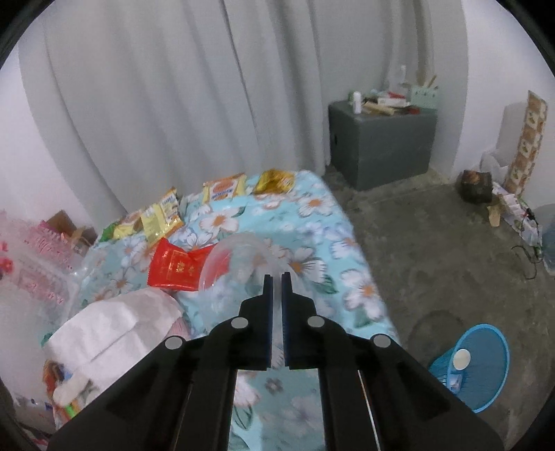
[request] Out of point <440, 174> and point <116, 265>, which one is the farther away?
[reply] Comparing how far point <440, 174> and point <116, 265> are from the camera, the farther is point <440, 174>.
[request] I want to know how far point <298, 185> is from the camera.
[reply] Point <298, 185> lies at roughly 15.3 inches from the camera.
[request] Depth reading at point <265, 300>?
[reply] Point <265, 300> is at a depth of 3.8 inches.
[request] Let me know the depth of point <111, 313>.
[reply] The camera sees point <111, 313> at a depth of 6.0 inches.
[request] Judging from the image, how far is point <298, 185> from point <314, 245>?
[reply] The distance of point <298, 185> from point <314, 245> is about 5.8 inches.
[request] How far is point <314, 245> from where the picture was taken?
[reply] Point <314, 245> is at a depth of 11.1 inches.
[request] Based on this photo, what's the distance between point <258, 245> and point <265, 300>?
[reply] The actual distance between point <258, 245> and point <265, 300> is close to 2.1 inches.
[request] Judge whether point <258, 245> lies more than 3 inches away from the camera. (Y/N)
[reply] Y.
